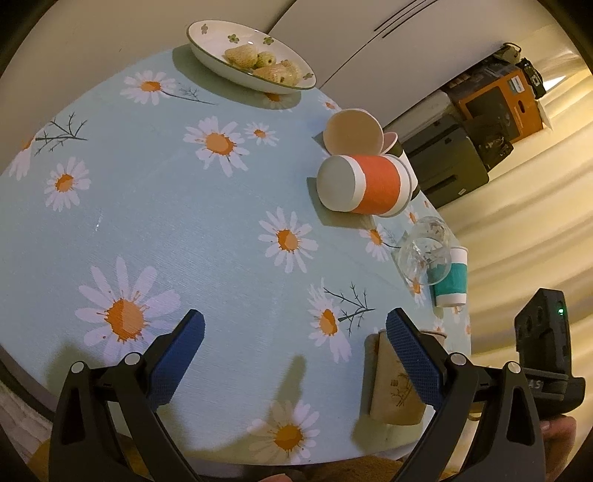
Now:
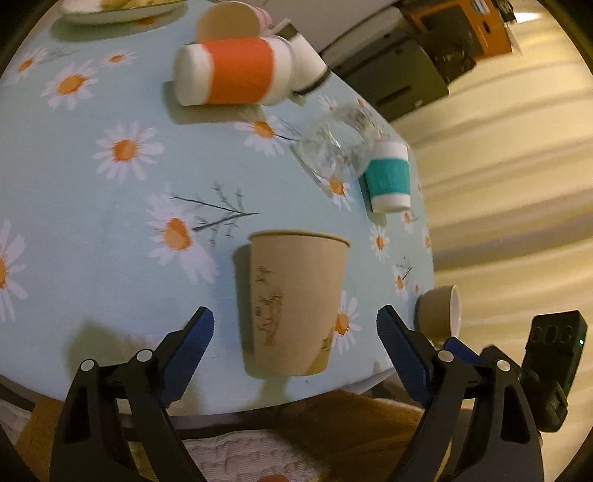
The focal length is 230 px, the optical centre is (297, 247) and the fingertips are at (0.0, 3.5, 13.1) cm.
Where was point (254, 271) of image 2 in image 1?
[385, 359]
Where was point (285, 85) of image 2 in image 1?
[402, 204]
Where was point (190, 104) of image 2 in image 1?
[338, 209]
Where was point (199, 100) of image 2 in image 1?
[346, 209]
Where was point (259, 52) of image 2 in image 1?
[391, 175]
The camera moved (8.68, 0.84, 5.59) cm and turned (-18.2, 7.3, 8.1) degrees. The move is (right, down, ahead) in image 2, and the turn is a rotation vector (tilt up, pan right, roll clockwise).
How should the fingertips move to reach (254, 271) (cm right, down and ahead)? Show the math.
Match in image 1: (385, 359)
Lens distortion: too large to triangulate
Depth by eye ≈ 13.9 cm
Right of the camera = (x - centre x) · depth / focal length = (254 - 297) · 13.9 / 230 = -2.6 cm
Down from the camera = (y - centre y) · depth / focal length = (271 - 247) · 13.9 / 230 = 1.5 cm
Offset = (right, down, depth) - fingertips = (-2.6, 1.5, 13.9) - (0.0, 3.5, 13.1) = (-2.6, -2.0, 0.8) cm
Between the fingers? maybe
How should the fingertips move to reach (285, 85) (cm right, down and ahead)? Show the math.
Match in image 1: (402, 204)
Lens distortion: too large to triangulate
Depth by eye ≈ 16.6 cm
Right of the camera ≈ -1.1 cm
Down from the camera ≈ -14.4 cm
Offset = (right, down, depth) - fingertips = (-1.1, -14.4, 16.6) - (0.0, 3.5, 13.1) = (-1.1, -17.9, 3.5) cm
Between the fingers? no
